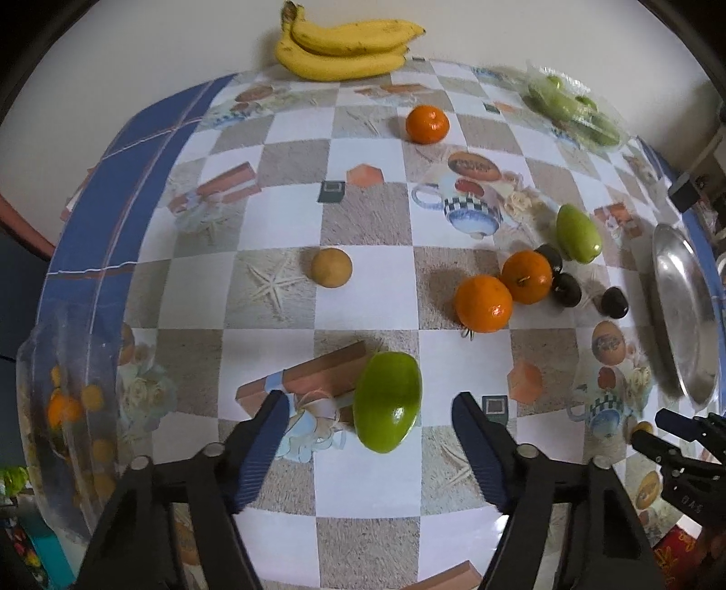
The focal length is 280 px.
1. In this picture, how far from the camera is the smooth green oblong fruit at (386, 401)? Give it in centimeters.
13 cm.
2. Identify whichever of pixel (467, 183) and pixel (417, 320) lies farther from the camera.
Pixel (467, 183).
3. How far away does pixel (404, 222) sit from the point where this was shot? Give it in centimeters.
20 cm.
